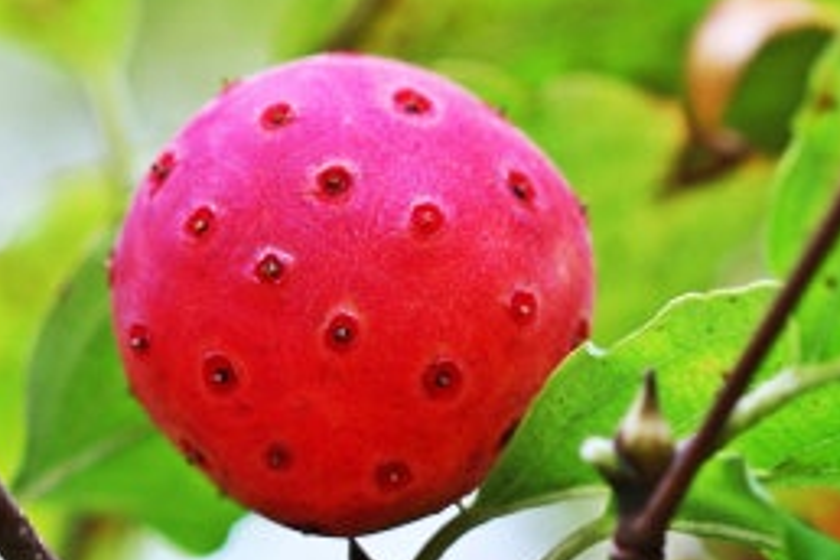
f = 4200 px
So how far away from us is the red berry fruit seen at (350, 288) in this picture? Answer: About 18.2 centimeters.
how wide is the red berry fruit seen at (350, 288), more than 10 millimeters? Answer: Yep.
